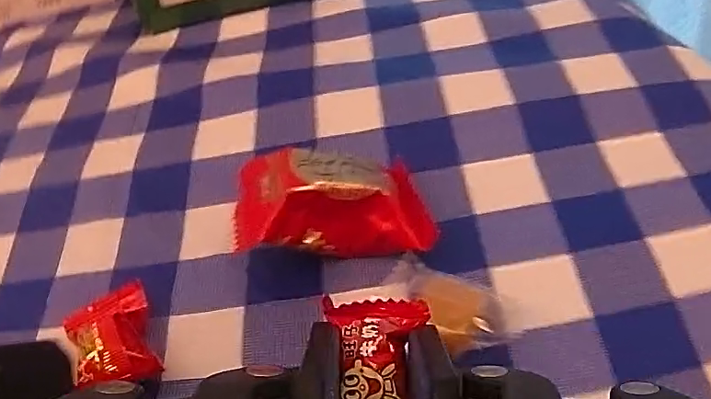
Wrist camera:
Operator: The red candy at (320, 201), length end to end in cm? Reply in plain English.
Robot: Physically, the red candy at (320, 201) is about 6.5 centimetres in length.
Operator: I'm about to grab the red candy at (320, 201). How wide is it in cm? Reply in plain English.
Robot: A gripper closing on the red candy at (320, 201) needs an opening of about 3.5 centimetres.
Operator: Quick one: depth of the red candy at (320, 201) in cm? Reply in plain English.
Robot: The camera's distance to the red candy at (320, 201) comes out to 22.6 centimetres.
